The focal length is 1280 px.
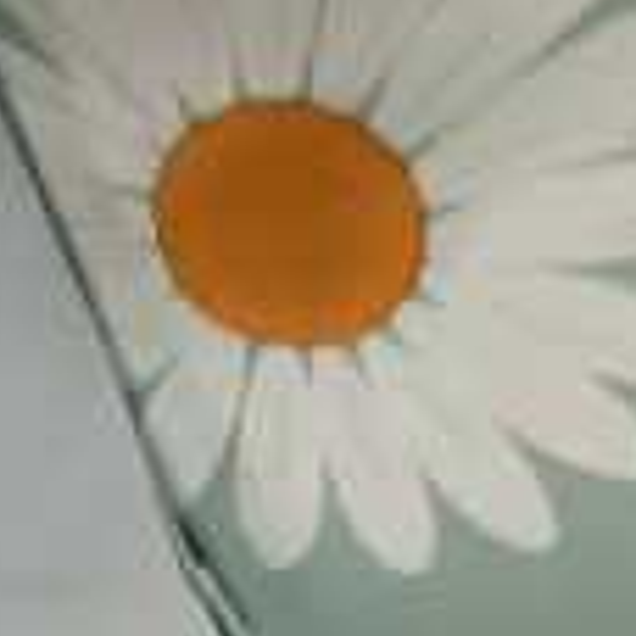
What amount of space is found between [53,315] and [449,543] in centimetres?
7.0

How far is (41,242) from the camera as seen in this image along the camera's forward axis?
0.19 m

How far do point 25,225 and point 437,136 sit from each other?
62 millimetres

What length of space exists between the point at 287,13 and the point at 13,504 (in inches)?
3.89

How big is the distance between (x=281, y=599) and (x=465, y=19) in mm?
99

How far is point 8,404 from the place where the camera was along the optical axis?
0.677 feet

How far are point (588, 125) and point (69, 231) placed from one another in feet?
0.24

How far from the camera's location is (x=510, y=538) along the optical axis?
0.641 ft

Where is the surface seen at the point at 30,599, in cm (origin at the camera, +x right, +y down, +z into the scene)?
(-5.2, 5.1, 22.7)

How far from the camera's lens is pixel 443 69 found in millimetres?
166

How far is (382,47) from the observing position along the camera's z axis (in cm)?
16.7

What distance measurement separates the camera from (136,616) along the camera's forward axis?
222mm

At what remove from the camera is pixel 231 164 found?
17.7 cm

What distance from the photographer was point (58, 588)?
8.82 inches

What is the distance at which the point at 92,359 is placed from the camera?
0.20 meters

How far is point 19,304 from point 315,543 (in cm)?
6.1

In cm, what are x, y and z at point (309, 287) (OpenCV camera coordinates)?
(-0.1, -0.4, 18.3)

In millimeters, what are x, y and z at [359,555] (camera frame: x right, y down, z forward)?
(7, 38, 204)
